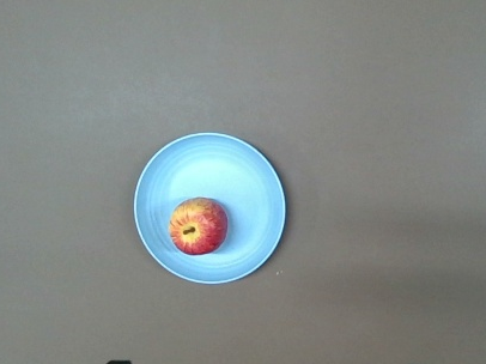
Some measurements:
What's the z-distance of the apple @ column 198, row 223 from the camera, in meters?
0.57 m

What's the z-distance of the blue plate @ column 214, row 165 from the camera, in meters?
0.62 m

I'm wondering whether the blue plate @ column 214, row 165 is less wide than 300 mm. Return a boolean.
true

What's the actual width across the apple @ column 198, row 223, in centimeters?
7 cm

